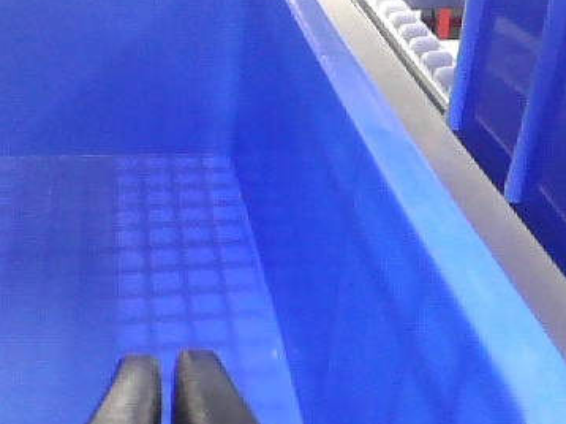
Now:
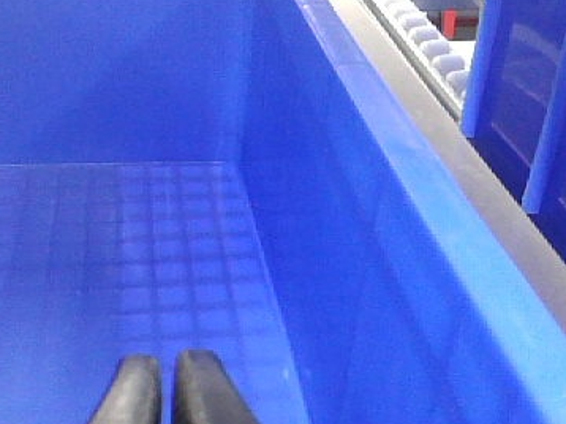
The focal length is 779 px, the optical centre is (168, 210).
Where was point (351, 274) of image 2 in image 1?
[333, 252]
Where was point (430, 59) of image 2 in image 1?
[419, 55]
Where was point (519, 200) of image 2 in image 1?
[501, 188]
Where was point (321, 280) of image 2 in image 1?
[306, 261]
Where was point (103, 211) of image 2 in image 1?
[99, 201]
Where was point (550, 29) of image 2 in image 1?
[535, 25]
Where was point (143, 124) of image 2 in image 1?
[138, 117]
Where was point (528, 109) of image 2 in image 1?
[515, 104]
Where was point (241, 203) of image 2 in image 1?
[232, 193]
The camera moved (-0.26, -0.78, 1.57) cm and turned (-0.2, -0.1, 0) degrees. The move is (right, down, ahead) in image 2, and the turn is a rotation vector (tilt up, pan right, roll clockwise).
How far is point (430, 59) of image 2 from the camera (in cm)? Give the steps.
Same point in image 1: (419, 55)
Lens distortion: small
With the camera's turn undone = (419, 55) rotated by (0.2, 0.1, 0) degrees = (421, 52)
Disparity in x = 421 - 430 = -9 px, too small to triangulate
Estimated depth ≈ 74.6 cm
